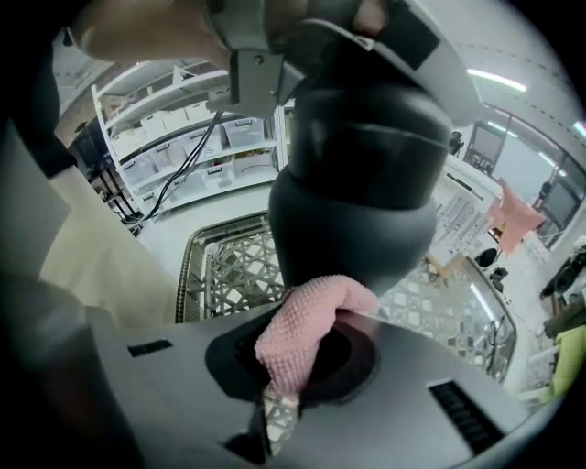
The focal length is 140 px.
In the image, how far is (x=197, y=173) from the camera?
1.29 meters

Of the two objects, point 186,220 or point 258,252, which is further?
point 186,220

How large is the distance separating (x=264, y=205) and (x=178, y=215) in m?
1.23

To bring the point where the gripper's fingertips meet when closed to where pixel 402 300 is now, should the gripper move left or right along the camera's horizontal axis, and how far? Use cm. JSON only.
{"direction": "right", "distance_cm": 18.5}

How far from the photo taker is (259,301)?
198 millimetres

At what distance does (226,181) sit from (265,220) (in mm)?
1542

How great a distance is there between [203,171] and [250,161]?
848mm

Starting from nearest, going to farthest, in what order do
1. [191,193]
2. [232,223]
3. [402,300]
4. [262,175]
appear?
[402,300]
[232,223]
[191,193]
[262,175]

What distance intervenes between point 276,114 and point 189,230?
1.60 metres

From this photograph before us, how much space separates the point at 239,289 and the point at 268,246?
3.93 inches

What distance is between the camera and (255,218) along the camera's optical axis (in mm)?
314

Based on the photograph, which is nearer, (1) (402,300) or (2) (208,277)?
(1) (402,300)

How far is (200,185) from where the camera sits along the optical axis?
1401 millimetres

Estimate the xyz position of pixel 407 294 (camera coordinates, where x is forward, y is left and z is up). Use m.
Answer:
(0.190, -0.194, -0.103)

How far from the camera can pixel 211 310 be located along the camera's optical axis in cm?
18.6

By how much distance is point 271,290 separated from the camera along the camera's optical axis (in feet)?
0.69

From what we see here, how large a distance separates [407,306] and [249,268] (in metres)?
0.28

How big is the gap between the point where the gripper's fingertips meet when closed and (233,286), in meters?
0.15

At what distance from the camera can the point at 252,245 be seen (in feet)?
0.90

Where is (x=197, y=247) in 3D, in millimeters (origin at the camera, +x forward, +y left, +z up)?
(266, 219, -27)

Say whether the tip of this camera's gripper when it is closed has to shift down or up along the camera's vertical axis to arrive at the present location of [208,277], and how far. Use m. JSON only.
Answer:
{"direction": "down", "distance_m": 0.024}

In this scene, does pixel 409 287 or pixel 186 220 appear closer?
pixel 409 287

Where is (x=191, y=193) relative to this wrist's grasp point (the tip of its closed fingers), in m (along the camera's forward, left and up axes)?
(1.321, 1.282, 0.569)

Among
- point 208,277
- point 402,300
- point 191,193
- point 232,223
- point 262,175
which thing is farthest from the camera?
point 262,175

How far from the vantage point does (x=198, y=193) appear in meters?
1.46

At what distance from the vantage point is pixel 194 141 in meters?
1.05

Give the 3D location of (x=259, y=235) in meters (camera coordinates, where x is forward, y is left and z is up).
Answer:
(0.294, 0.080, -0.001)
